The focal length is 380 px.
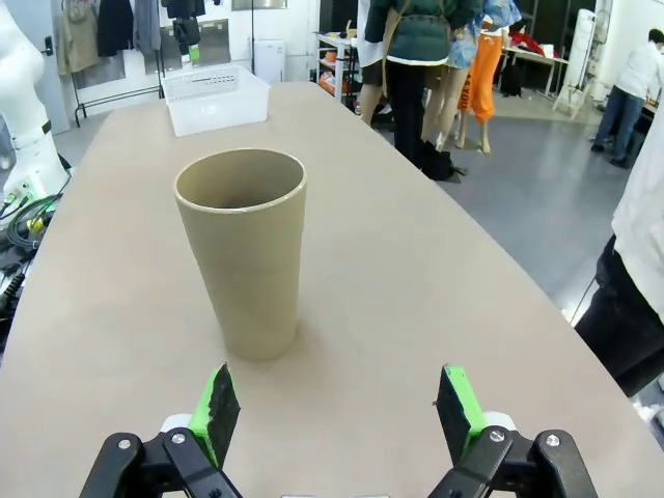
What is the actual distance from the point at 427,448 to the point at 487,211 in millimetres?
2067

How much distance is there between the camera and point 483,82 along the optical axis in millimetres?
2400

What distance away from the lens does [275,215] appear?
21.3 cm

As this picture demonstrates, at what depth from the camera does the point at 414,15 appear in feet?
5.081

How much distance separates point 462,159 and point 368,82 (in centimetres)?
92.0

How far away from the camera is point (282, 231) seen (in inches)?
8.92

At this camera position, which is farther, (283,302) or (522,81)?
(522,81)

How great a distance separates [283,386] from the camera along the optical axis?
29.2cm

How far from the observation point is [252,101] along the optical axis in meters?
0.689

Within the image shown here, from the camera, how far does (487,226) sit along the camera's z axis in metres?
1.971

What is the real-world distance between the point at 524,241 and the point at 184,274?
1.944 meters

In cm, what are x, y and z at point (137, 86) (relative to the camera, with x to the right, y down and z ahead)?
(-203.5, -182.6, 321.0)

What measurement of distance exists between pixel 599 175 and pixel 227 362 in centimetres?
355.5

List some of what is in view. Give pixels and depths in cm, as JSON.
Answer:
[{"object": "cup", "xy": [246, 249], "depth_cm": 21.9}]

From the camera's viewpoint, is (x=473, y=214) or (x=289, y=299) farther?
(x=473, y=214)

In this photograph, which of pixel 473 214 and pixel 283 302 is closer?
pixel 283 302

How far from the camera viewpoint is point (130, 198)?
1.636ft

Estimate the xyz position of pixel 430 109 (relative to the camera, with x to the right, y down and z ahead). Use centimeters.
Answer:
(61.7, -99.2, 223.3)
